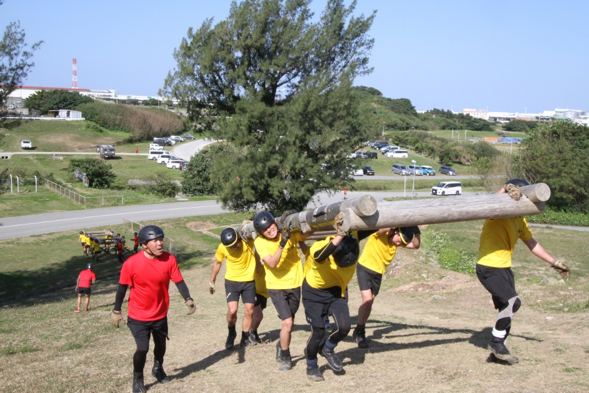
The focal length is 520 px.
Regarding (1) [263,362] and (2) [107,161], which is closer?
(1) [263,362]

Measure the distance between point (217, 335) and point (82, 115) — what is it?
7702 centimetres

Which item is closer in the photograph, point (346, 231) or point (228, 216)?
point (346, 231)

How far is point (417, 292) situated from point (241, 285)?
626 cm

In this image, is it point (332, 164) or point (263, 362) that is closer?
point (263, 362)

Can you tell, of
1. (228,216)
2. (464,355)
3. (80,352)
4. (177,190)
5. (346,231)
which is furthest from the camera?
(177,190)

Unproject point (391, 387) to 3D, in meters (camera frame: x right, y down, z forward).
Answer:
(1.11, 2.19, 5.92)

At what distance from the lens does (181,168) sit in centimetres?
5484

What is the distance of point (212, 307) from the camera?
12531mm

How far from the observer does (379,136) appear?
25.1 meters

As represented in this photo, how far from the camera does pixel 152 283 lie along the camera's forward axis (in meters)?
6.31

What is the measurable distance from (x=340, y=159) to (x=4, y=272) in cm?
1567

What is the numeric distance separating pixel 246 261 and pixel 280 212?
15822 millimetres

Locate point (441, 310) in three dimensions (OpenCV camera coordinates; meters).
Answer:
(3.02, 2.35, 10.57)

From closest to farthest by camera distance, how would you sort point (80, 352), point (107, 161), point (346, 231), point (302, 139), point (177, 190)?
point (346, 231) < point (80, 352) < point (302, 139) < point (177, 190) < point (107, 161)

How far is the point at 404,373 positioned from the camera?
20.8 ft

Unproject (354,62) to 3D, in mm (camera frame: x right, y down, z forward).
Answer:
(2894, -6468, 24879)

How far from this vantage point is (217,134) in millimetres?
23670

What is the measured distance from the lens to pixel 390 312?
420 inches

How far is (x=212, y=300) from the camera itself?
13.8 m

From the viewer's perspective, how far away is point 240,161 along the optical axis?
23.0m

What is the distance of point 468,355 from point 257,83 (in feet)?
60.5

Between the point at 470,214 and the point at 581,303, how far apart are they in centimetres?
525
